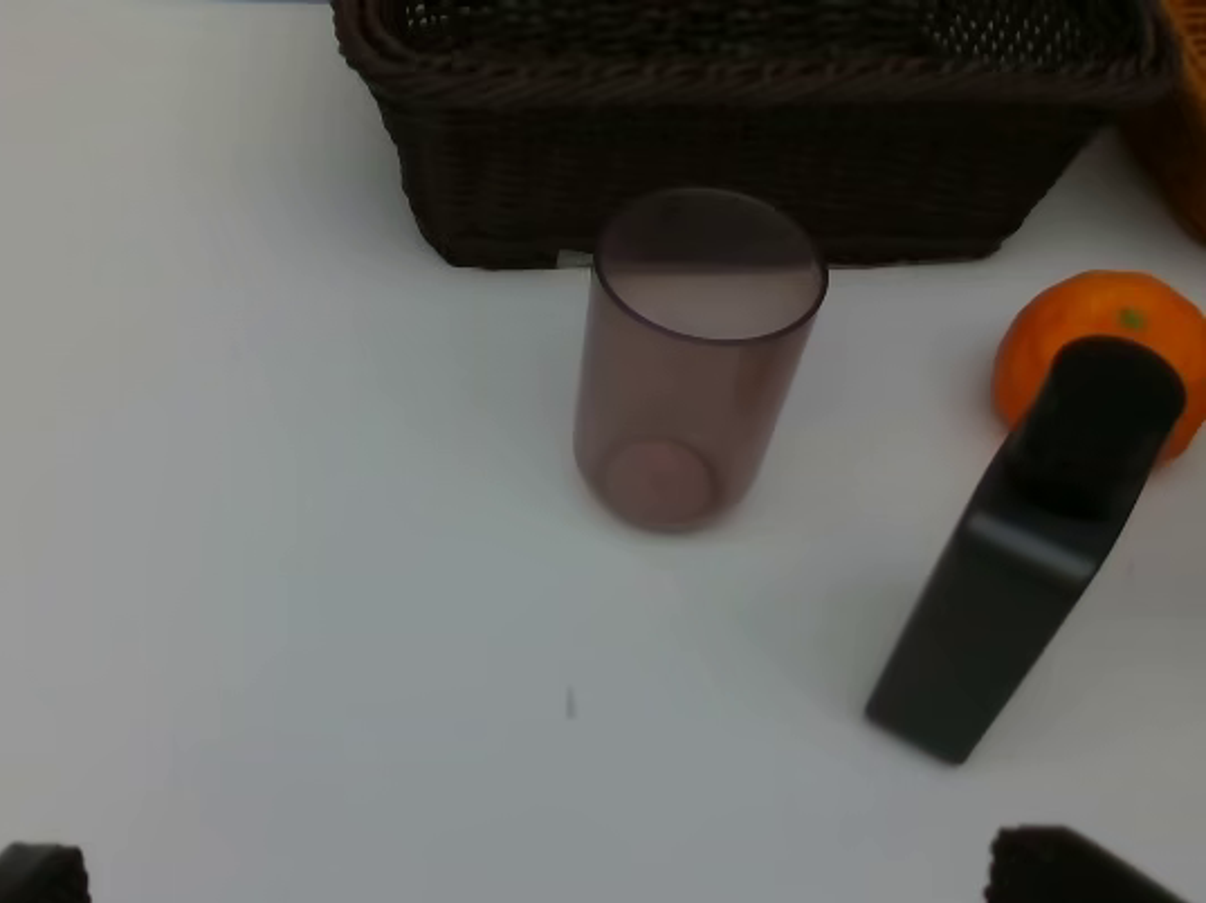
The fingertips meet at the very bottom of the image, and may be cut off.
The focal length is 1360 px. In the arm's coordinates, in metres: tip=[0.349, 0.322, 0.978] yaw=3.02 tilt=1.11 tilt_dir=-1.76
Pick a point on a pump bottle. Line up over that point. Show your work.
Pump bottle: pixel (1027, 573)
Spot straight below the gripper: below the image
Gap right in the image ≈ 0.148 m
Gap up in the image ≈ 0.155 m
Image right, in the arm's axes = (cos(yaw), sin(yaw)) = (cos(3.02), sin(3.02)) = (-0.993, 0.121)
Image up, in the arm's axes = (-sin(yaw), cos(yaw)) = (-0.121, -0.993)
Move = gap right * image right + gap up * image up = 0.148 * (-0.993, 0.121) + 0.155 * (-0.121, -0.993) = (-0.166, -0.136) m
Target = tip + move = (0.349, 0.322) + (-0.166, -0.136) = (0.183, 0.186) m
Length of the move = sqrt((-0.166)^2 + (-0.136)^2) = 0.215 m
Already lined up (within 0.02 m)? 0.215 >= 0.02, so no
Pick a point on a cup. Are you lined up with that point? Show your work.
Cup: pixel (695, 362)
Spot straight below the gripper: below the image
Gap right in the image ≈ 0.075 m
Gap up in the image ≈ 0.231 m
Image right, in the arm's axes = (cos(yaw), sin(yaw)) = (cos(3.02), sin(3.02)) = (-0.993, 0.121)
Image up, in the arm's axes = (-sin(yaw), cos(yaw)) = (-0.121, -0.993)
Move = gap right * image right + gap up * image up = 0.075 * (-0.993, 0.121) + 0.231 * (-0.121, -0.993) = (-0.102, -0.220) m
Target = tip + move = (0.349, 0.322) + (-0.102, -0.220) = (0.247, 0.102) m
Length of the move = sqrt((-0.102)^2 + (-0.220)^2) = 0.242 m
Lined up (within 0.02 m)? 0.242 >= 0.02, so no
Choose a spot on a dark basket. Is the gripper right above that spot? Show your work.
Dark basket: pixel (757, 115)
Spot straight below the gripper: below the image
Gap right in the image ≈ 0.104 m
Gap up in the image ≈ 0.344 m
Image right, in the arm's axes = (cos(yaw), sin(yaw)) = (cos(3.02), sin(3.02)) = (-0.993, 0.121)
Image up, in the arm's axes = (-sin(yaw), cos(yaw)) = (-0.121, -0.993)
Move = gap right * image right + gap up * image up = 0.104 * (-0.993, 0.121) + 0.344 * (-0.121, -0.993) = (-0.145, -0.329) m
Target = tip + move = (0.349, 0.322) + (-0.145, -0.329) = (0.204, -0.007) m
Length of the move = sqrt((-0.145)^2 + (-0.329)^2) = 0.360 m
Lined up (within 0.02 m)? 0.360 >= 0.02, so no
